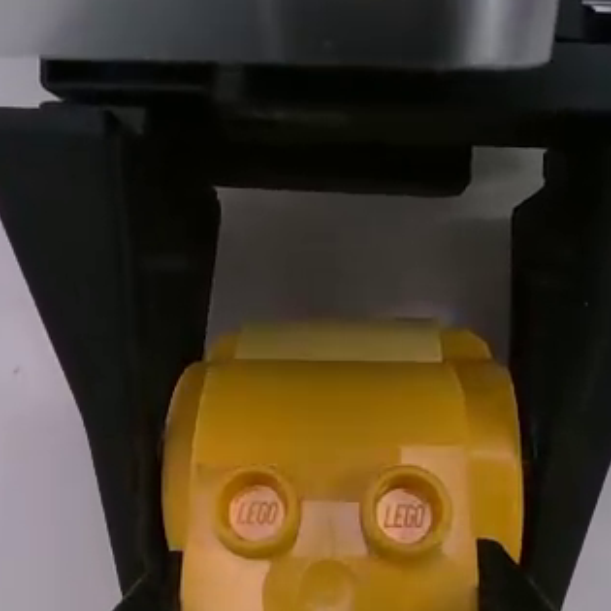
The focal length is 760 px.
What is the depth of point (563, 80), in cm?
8.5
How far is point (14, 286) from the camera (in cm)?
16.2
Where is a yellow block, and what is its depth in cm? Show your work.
Location: (328, 485)
Endpoints: (177, 548), (518, 548)
Apparent size = 518 − 177 = 341 px
Actual size ≈ 3.9 cm
Depth = focal length × actual size / apparent size = 760 × 3.9 / 341 = 8.7 cm
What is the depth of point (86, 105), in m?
0.09
